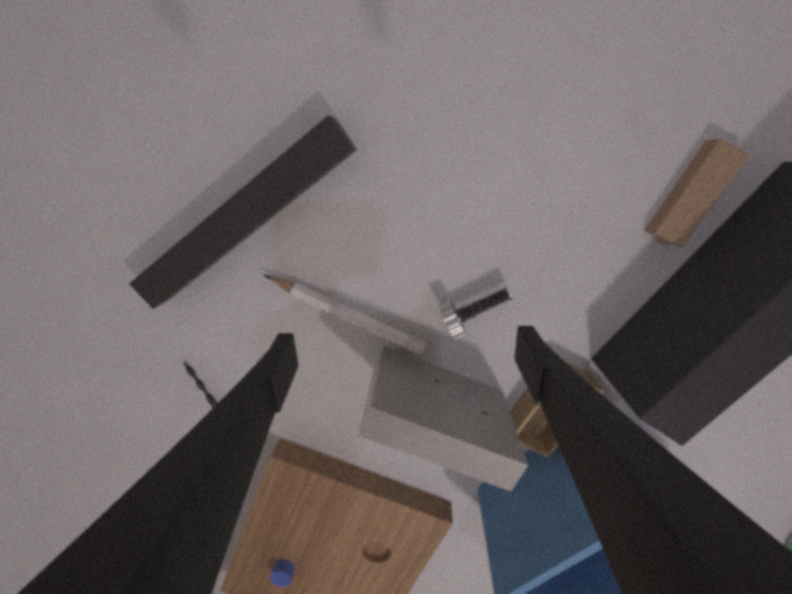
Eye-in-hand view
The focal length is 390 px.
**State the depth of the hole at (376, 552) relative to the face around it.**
7 mm

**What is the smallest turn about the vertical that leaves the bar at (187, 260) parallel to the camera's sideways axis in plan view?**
36 degrees

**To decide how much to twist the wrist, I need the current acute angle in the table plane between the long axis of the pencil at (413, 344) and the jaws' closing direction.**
28 degrees

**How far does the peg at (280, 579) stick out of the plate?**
12 mm

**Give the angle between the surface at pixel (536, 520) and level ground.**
90 degrees

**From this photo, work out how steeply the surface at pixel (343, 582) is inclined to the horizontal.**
0 degrees

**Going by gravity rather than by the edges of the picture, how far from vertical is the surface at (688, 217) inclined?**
90 degrees

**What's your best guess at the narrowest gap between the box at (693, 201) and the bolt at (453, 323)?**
97 mm

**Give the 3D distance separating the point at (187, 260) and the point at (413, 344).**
171 mm

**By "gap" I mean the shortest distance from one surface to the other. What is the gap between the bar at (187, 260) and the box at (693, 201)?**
199 mm

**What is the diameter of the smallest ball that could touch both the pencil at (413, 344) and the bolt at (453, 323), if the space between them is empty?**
24 mm

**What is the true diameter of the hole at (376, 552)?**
26 mm

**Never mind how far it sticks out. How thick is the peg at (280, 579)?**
20 mm

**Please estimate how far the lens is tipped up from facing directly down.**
20 degrees

